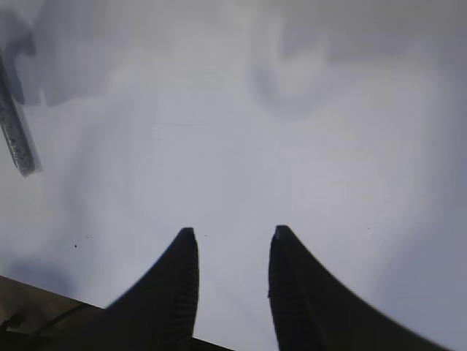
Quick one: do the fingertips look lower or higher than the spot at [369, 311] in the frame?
higher

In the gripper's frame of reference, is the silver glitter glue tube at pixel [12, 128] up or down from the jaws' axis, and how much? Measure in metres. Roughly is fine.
down: 0.04

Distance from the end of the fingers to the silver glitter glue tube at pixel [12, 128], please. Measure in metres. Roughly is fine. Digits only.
0.31

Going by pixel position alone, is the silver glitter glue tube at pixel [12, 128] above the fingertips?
yes

